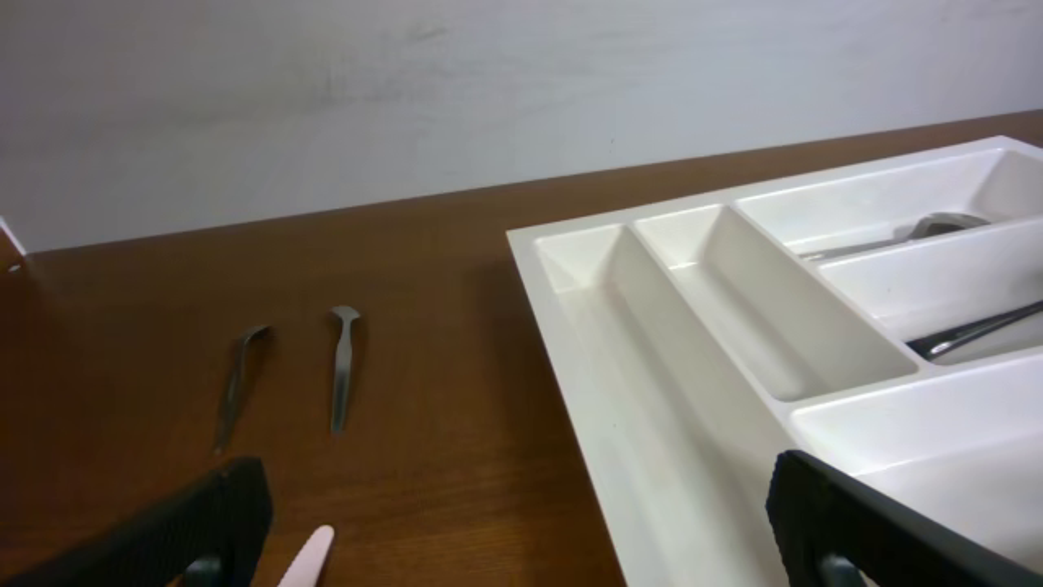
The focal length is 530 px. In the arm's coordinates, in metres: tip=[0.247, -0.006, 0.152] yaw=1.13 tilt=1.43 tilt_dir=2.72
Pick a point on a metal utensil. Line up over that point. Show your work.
Metal utensil: pixel (230, 400)
Spot straight below the gripper: below the picture
Gap right in the picture ≈ -0.218 m
Gap up in the picture ≈ 0.196 m
Picture right, in the arm's axes = (cos(yaw), sin(yaw)) = (cos(1.13), sin(1.13)) = (0.427, 0.904)
Picture up, in the arm's axes = (-sin(yaw), cos(yaw)) = (-0.904, 0.427)
Move = gap right × picture right + gap up × picture up = -0.218 × (0.427, 0.904) + 0.196 × (-0.904, 0.427) = (-0.270, -0.113) m
New position = tip + move = (0.247, -0.006) + (-0.270, -0.113) = (-0.023, -0.119) m
Length of the move = √((-0.270)² + (-0.113)²) = 0.293 m
Lined up before the move (within 0.02 m)? 0.293 ≥ 0.02, so no
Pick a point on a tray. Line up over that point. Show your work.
Tray: pixel (734, 357)
Spot straight below the gripper: below the picture
Gap right in the picture ≈ 0.097 m
Gap up in the picture ≈ 0.146 m
Picture right, in the arm's axes = (cos(yaw), sin(yaw)) = (cos(1.13), sin(1.13)) = (0.427, 0.904)
Picture up, in the arm's axes = (-sin(yaw), cos(yaw)) = (-0.904, 0.427)
Move = gap right × picture right + gap up × picture up = 0.097 × (0.427, 0.904) + 0.146 × (-0.904, 0.427) = (-0.091, 0.150) m
New position = tip + move = (0.247, -0.006) + (-0.091, 0.150) = (0.156, 0.144) m
Length of the move = √((-0.091)² + 0.150²) = 0.175 m
Lined up before the move (within 0.02 m)? 0.175 ≥ 0.02, so no
